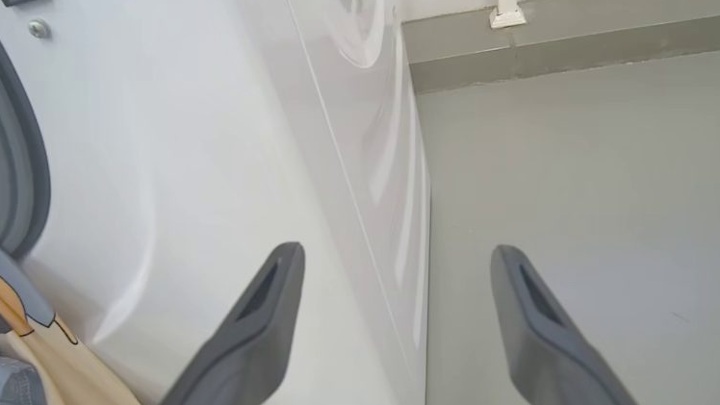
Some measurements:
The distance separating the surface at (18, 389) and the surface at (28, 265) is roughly 2.8 inches.
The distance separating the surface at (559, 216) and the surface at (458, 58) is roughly 13.3 inches.
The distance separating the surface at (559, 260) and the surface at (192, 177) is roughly 16.6 inches.
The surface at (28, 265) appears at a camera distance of 11.5 inches.
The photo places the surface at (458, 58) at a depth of 29.8 inches.
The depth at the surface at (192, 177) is 8.1 inches.
